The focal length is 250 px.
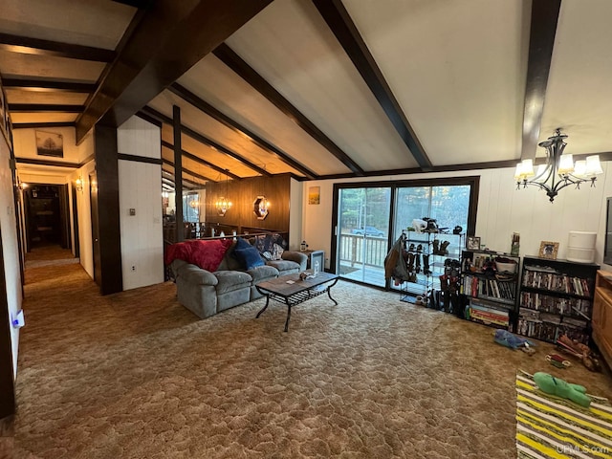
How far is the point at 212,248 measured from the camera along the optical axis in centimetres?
421

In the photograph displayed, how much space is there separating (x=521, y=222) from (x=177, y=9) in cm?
466

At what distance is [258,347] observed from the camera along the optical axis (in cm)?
279

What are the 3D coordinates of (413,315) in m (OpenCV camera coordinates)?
(1.64, 1.31, 3.80)

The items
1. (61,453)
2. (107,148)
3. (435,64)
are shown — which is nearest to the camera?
(61,453)

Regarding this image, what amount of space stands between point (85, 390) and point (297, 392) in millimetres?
1794

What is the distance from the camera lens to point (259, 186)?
705 cm

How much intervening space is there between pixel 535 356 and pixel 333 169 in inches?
169

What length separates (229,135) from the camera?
16.9 ft

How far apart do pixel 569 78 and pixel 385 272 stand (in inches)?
131

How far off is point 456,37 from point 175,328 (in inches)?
167

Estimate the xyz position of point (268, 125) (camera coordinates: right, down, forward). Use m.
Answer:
(-0.65, -1.79, 4.29)

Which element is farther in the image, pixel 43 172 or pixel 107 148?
pixel 43 172

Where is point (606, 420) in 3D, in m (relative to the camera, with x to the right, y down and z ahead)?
(2.35, 1.49, 1.94)

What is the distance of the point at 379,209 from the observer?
5293mm

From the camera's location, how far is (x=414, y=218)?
15.7 feet

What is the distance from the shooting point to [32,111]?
4.04m

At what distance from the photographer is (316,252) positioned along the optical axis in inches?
223

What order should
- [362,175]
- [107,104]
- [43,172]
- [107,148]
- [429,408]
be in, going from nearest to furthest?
1. [429,408]
2. [107,104]
3. [107,148]
4. [362,175]
5. [43,172]

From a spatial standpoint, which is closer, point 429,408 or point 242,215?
point 429,408

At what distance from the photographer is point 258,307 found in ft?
12.8

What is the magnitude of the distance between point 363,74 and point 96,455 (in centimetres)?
368

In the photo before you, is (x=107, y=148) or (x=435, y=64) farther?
(x=107, y=148)
